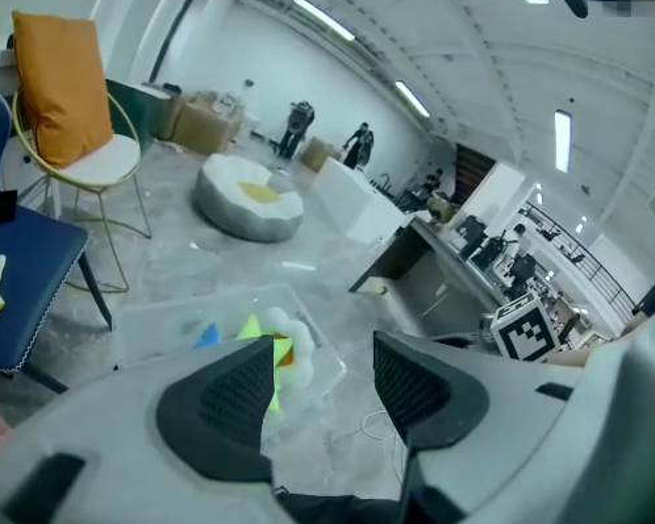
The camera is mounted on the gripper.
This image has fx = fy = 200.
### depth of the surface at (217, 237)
I'd say 115cm.

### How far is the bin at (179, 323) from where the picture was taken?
54cm.

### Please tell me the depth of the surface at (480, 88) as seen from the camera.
195cm from the camera.

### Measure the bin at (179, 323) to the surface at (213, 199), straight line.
My estimate is 84cm.

